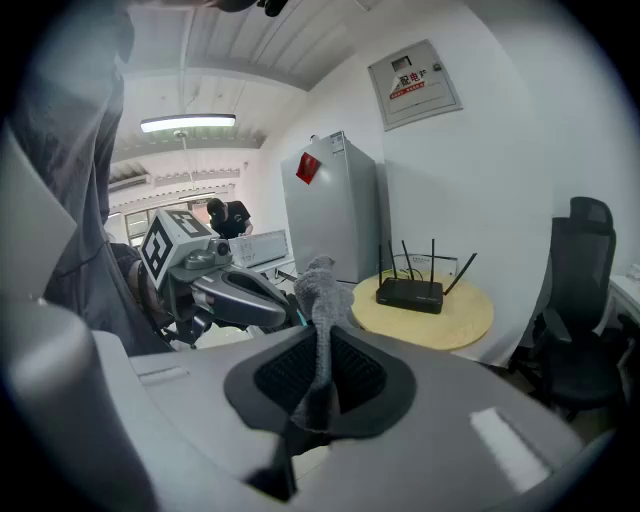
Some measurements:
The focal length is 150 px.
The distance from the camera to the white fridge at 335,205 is 32 inches.
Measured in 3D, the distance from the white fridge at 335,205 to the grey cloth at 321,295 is 30 inches.
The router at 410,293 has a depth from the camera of 20 inches.
